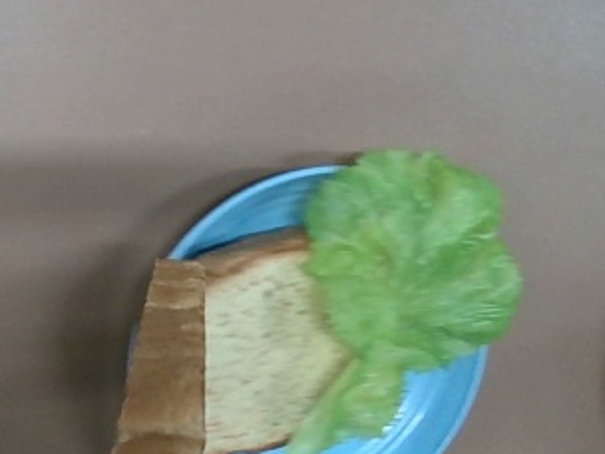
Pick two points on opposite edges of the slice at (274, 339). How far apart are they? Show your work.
Physical size ≈ 11.0 cm
Edge pixels: (270, 234), (279, 445)
Apparent size = sqrt((279 - 270)^2 + (445 - 234)^2) = 211 px
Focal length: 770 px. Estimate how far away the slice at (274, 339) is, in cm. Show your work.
Depth = focal length * physical size / apparent size = 770 * 11.0 / 211 = 40.1 cm
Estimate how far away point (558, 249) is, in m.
0.463
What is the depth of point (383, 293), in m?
0.379
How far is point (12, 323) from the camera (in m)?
0.367
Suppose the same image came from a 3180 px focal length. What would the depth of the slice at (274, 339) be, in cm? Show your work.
Depth = focal length * physical size / apparent size = 3180 * 11.0 / 211 = 165.8 cm
